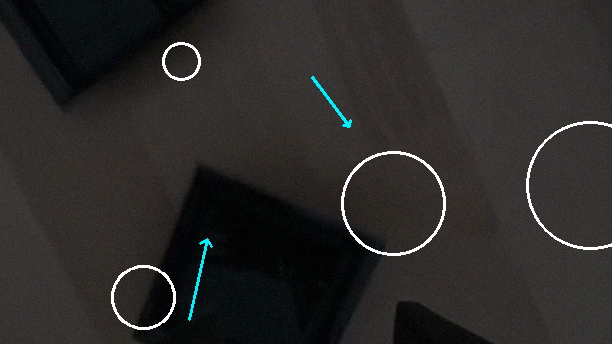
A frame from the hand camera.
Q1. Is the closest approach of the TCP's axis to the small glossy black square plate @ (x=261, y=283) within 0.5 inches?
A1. Nope.

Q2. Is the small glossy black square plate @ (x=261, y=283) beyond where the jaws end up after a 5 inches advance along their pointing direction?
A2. Nope.

